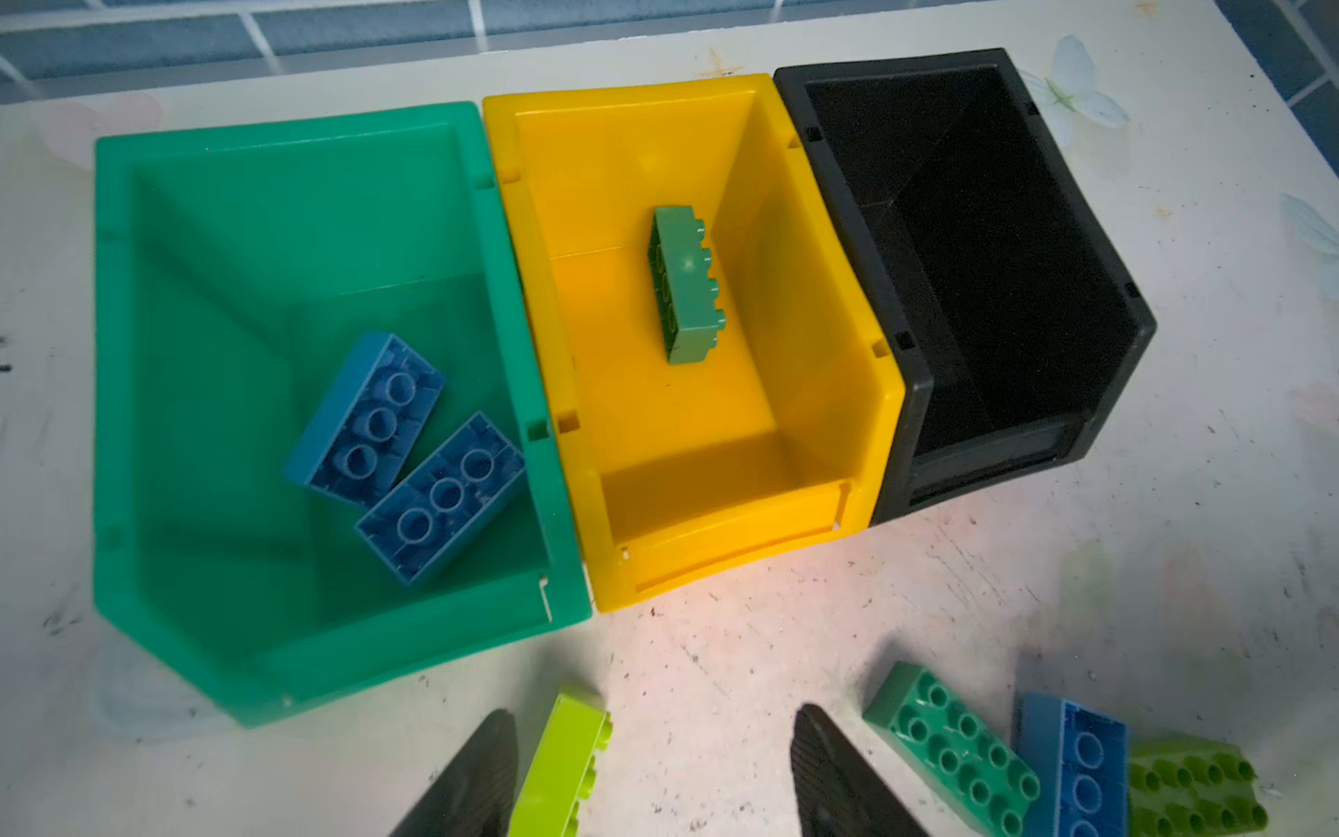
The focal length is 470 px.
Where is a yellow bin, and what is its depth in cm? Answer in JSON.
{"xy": [722, 457], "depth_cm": 23.1}
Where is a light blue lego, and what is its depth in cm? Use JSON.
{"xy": [346, 460], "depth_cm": 18.3}
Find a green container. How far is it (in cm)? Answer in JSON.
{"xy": [290, 236], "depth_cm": 18.7}
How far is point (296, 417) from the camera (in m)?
0.206
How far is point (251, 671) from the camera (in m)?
0.148
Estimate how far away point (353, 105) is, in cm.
25.9
